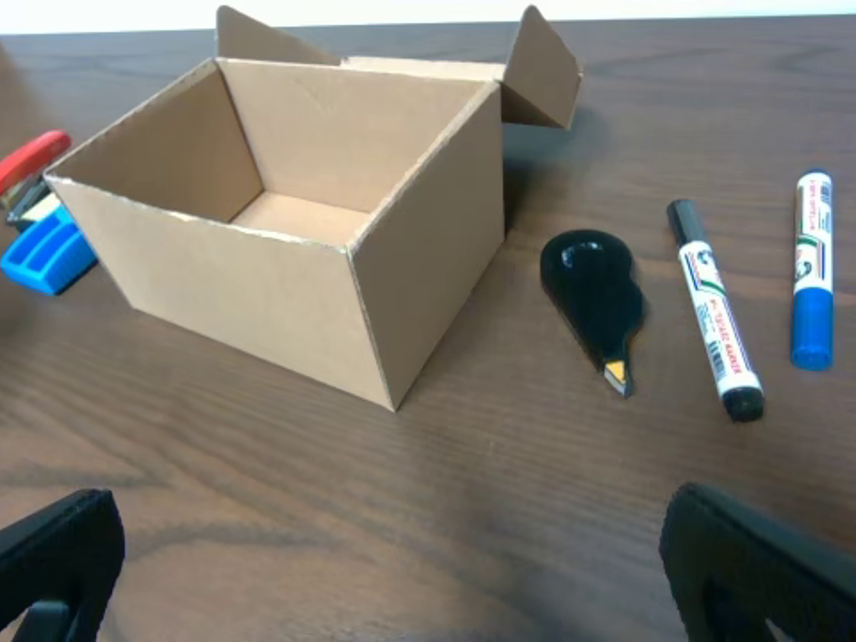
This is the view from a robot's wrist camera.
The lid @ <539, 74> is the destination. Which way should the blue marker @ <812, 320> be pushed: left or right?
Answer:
Left.
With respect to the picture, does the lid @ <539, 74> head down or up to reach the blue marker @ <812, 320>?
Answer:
Down.
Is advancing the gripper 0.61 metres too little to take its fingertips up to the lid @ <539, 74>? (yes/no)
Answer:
No.
